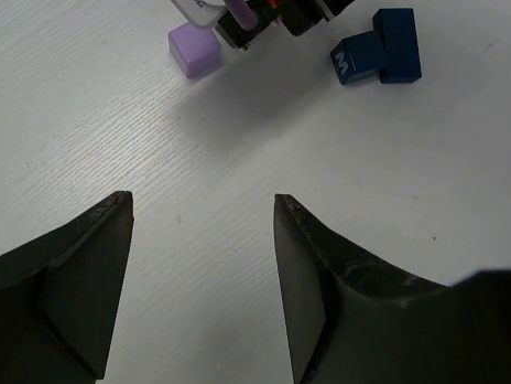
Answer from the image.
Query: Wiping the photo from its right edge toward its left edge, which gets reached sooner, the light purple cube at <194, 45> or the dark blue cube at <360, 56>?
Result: the dark blue cube
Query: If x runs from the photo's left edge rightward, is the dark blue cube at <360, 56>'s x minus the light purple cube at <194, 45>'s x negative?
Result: no
